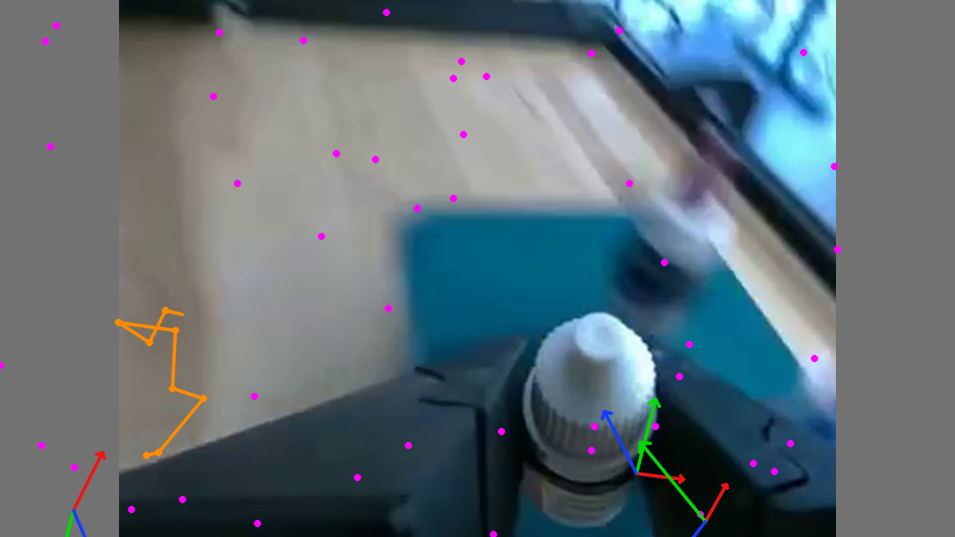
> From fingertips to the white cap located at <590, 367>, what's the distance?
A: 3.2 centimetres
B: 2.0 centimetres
A
